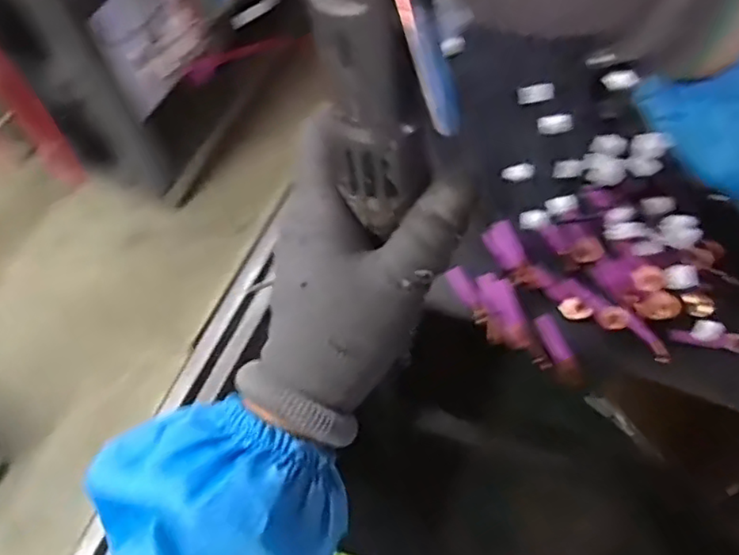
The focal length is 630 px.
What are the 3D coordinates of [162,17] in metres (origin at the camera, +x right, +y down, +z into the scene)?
(-0.175, -0.221, 0.555)

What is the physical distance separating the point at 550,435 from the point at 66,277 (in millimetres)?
851

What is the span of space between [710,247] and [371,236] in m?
0.353

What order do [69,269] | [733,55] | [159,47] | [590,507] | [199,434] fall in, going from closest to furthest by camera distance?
1. [733,55]
2. [199,434]
3. [159,47]
4. [69,269]
5. [590,507]

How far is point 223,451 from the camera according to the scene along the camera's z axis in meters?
0.255

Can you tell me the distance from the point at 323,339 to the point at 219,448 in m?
0.059

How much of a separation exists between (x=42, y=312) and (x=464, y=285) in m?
0.392

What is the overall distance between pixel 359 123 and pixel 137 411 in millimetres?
403

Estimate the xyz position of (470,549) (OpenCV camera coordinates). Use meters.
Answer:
(0.178, 0.475, 1.100)

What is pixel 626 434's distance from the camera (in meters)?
1.094

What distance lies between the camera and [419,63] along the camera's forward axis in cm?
22.0

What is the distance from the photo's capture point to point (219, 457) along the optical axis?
0.828 feet

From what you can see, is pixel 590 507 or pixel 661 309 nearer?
pixel 661 309

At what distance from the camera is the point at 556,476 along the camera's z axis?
112.4 cm

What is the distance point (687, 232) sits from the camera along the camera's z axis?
47.2 centimetres

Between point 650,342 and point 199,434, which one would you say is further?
point 650,342

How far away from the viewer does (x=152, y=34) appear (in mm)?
559

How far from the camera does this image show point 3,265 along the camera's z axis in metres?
0.644

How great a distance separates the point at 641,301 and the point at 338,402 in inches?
14.34

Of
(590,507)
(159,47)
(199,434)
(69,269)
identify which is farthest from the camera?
(590,507)

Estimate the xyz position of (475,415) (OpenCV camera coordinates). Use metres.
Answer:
(0.196, 0.252, 1.155)

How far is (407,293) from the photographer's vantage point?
264 mm

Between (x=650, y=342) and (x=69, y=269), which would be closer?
(x=650, y=342)
